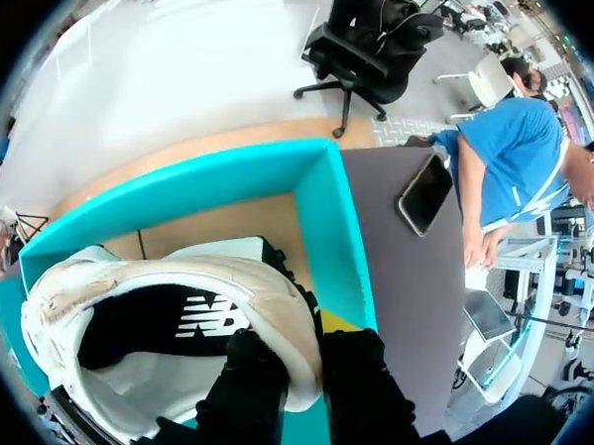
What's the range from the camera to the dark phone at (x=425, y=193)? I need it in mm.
It's about 291 millimeters away.
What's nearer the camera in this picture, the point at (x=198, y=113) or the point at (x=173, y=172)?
That would be the point at (x=173, y=172).
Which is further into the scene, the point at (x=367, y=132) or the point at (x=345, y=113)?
The point at (x=367, y=132) is further.
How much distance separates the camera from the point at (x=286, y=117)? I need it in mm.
Approximately 1074 millimeters.
